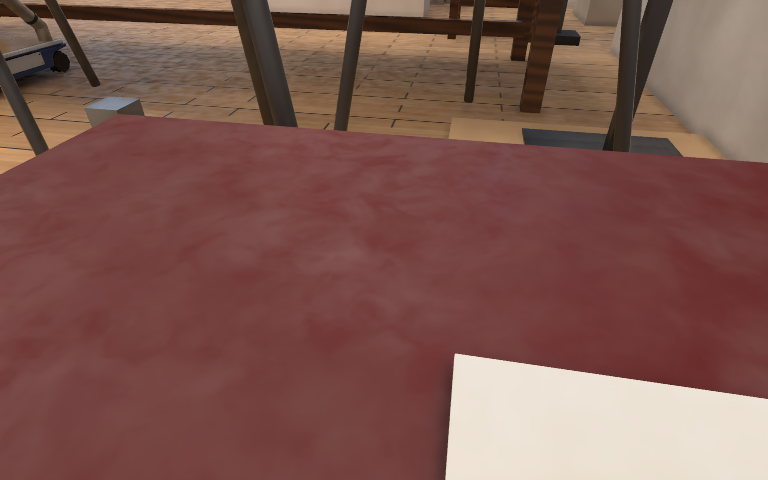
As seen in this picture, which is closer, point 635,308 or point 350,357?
point 350,357

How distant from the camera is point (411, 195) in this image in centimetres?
33.4

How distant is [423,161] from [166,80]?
2.00 metres

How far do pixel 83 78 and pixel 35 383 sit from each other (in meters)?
2.31

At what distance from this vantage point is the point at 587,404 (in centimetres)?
17.7

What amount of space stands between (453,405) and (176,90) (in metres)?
2.03

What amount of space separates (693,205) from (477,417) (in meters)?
0.26

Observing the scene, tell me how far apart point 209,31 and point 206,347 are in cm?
321.6

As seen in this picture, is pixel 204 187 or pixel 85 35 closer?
pixel 204 187

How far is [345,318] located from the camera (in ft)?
0.75

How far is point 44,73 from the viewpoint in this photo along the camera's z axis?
2.07 m

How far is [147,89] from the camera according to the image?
187.4cm

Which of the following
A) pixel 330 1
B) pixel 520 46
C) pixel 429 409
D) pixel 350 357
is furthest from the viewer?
pixel 330 1

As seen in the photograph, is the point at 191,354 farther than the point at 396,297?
No

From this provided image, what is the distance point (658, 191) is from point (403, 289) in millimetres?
229

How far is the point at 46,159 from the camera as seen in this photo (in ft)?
1.26

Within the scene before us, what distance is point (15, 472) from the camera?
0.16 metres

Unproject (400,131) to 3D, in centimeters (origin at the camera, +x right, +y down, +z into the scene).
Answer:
(5.6, -36.5, 150.3)

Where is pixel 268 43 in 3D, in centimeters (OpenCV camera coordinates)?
(-16.0, -27.3, 62.0)

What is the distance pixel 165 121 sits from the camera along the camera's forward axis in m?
0.46

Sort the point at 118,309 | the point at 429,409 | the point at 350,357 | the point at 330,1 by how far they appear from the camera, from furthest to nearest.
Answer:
the point at 330,1 > the point at 118,309 > the point at 350,357 > the point at 429,409

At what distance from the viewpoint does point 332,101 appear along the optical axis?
1.76 m

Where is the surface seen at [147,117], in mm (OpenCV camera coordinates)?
(-248, -128, 467)
